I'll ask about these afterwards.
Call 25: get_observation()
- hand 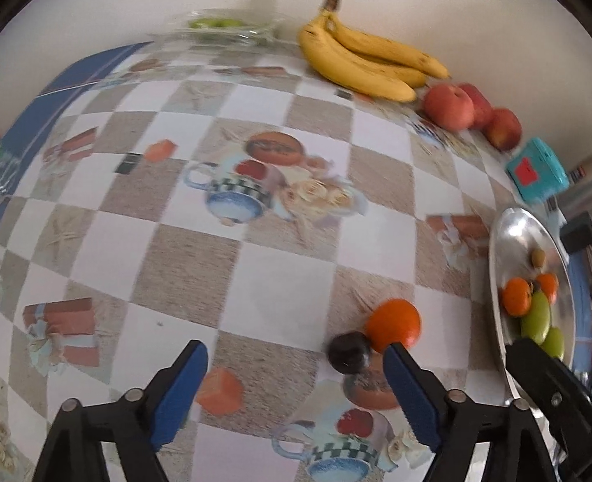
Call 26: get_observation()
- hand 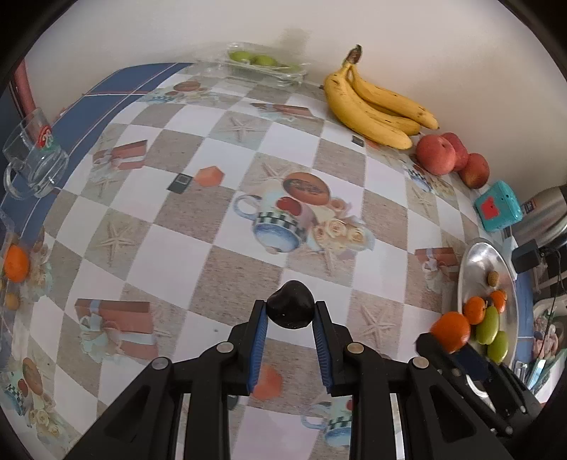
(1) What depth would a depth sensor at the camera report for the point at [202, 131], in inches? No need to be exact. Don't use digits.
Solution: Nine inches
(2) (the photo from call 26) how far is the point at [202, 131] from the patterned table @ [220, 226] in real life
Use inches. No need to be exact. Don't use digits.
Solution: Five inches
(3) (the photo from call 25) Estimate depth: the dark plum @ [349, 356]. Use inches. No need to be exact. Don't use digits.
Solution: Five inches
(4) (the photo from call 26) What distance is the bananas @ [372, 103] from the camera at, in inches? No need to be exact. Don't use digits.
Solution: Eleven inches
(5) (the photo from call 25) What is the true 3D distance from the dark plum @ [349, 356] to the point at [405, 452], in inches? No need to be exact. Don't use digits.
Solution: Four inches
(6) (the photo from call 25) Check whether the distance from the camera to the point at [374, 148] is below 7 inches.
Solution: No
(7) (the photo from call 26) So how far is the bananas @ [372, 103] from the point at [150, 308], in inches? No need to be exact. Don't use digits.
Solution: Seventeen inches
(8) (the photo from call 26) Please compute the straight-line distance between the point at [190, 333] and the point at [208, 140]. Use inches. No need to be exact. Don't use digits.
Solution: Eight inches
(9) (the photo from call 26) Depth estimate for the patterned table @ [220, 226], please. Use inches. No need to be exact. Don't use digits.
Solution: Eight inches
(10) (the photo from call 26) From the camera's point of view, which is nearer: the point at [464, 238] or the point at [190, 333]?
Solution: The point at [190, 333]
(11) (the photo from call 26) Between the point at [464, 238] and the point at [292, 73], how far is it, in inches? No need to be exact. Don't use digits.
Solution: Fourteen inches
